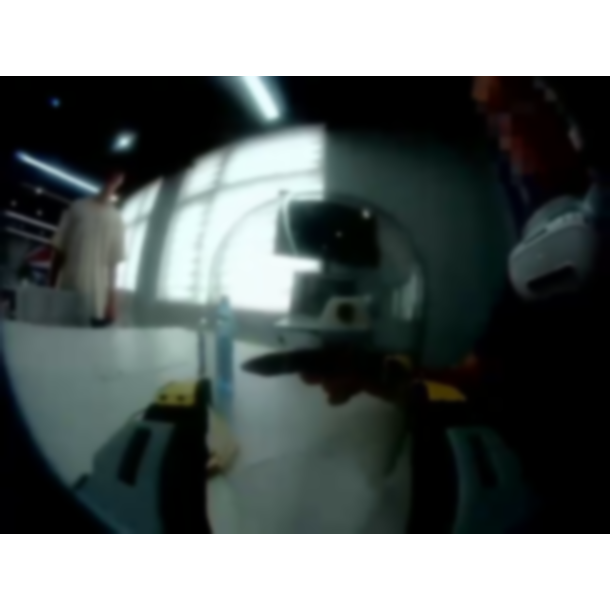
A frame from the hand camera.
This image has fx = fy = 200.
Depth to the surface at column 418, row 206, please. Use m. 1.17
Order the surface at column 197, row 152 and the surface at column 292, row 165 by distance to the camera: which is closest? surface at column 292, row 165
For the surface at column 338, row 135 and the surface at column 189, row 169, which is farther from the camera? surface at column 189, row 169
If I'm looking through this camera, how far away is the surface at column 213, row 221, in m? 1.70
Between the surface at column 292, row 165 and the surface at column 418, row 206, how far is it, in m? 1.15
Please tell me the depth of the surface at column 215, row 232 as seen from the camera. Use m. 1.68
